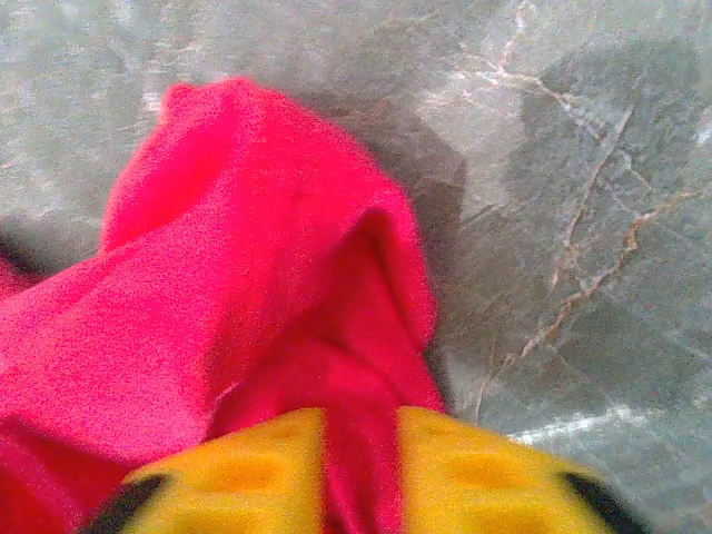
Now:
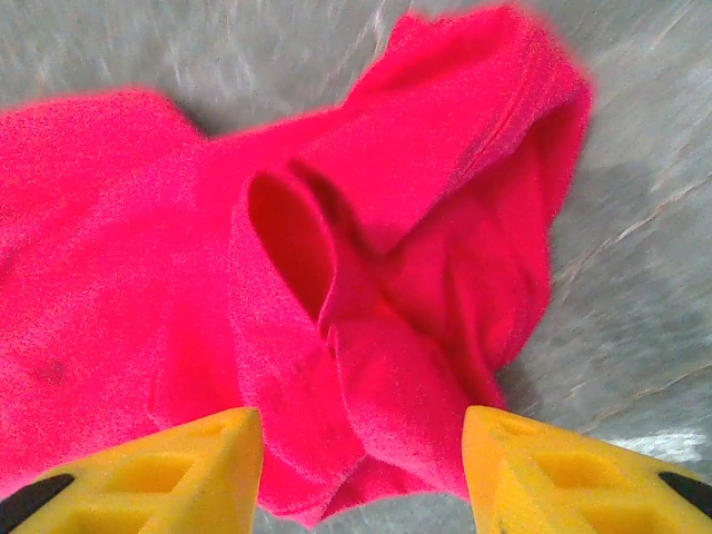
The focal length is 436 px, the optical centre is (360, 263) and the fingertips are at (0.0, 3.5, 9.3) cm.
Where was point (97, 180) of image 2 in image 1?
out of view
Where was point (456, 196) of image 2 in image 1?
[276, 349]
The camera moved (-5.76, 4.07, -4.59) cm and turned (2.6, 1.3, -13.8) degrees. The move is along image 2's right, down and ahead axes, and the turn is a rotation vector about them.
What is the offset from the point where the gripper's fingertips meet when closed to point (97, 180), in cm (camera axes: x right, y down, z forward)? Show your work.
Match in image 1: out of view, so can't triangulate
Depth by eye ≈ 22.1 cm
Right of the camera ≈ -13.5 cm
Down from the camera ≈ -4.2 cm
From the fingertips = (right, down, depth) - fingertips = (-13.5, -4.2, 22.1) - (0.0, 3.5, 9.3) = (-13.5, -7.7, 12.8) cm
Would closing now pinch that exact spot? no
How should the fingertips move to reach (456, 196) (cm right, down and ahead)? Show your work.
Match in image 1: (276, 349)
Lens distortion: small
With the camera's turn undone = (276, 349) rotated by (-2.6, -1.3, 13.8) degrees = (244, 346)
Disparity in x = 244 - 456 = -212 px
Pixels from centre = 244 - 360 = -116 px
Depth = (focal length × move right - pixels from centre × move ahead) / disparity = (436 × (-5.76) - (-116) × (-4.59)) / (-212) = (-2511.36 - 532.44) / (-212) = -3043.8 / (-212) = 14.4 cm
Right of the camera = (x - centre x) × depth / focal length = (456 - 360) × 14.4 / 436 = 3.2 cm
Down from the camera = (y - centre y) × depth / focal length = (196 - 263) × 14.4 / 436 = -2.2 cm
From the fingertips = (right, down, depth) - fingertips = (3.2, -2.2, 14.4) - (0.0, 3.5, 9.3) = (3.2, -5.7, 5.1) cm
Would closing now pinch that exact spot? no
